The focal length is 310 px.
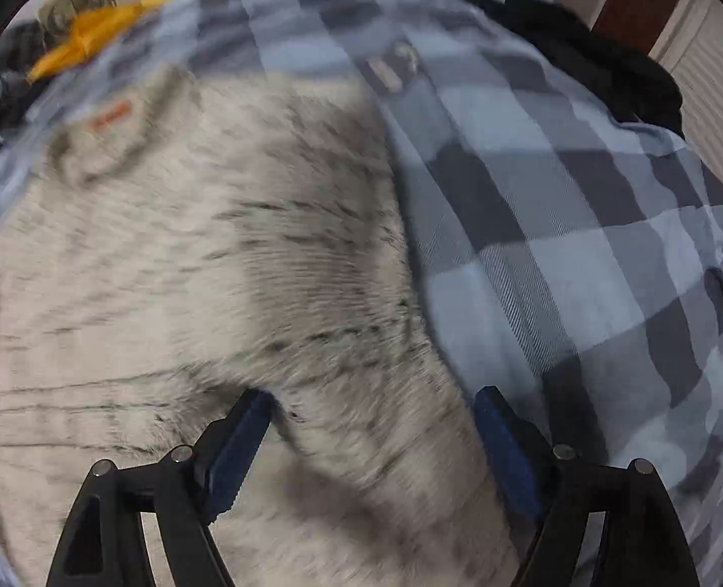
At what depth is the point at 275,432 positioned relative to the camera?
0.108 m

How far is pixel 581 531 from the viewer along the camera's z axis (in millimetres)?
38

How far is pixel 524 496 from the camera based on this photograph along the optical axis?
0.205 feet

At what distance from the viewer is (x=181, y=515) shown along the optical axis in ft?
0.154

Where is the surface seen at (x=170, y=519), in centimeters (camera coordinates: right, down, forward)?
(-4.3, 4.8, 4.4)

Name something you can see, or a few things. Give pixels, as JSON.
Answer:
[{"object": "black garment", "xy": [598, 62]}]

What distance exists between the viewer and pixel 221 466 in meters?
0.071

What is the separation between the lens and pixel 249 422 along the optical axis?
0.093m

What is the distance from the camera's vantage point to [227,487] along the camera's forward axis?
71 mm

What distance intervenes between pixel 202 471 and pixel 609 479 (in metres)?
0.110

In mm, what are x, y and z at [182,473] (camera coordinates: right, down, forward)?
(-48, 47, 62)

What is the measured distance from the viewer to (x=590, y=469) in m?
0.057
